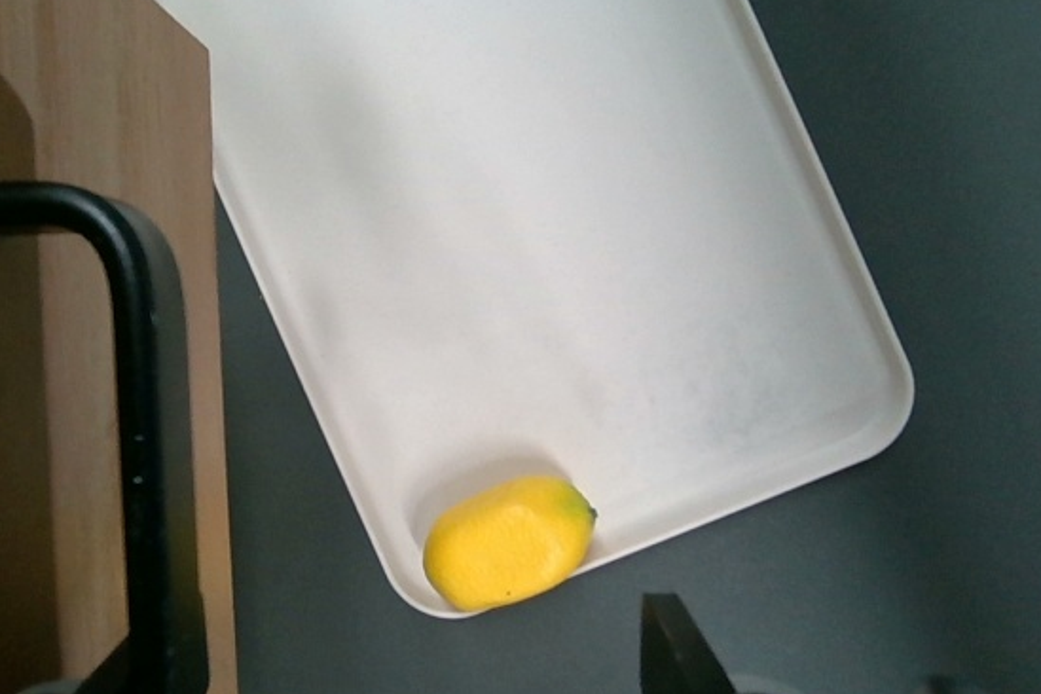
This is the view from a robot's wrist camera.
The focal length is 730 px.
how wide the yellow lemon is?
Approximately 0.052 m.
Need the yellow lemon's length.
Estimated 0.081 m.
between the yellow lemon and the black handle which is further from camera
The yellow lemon is further away.
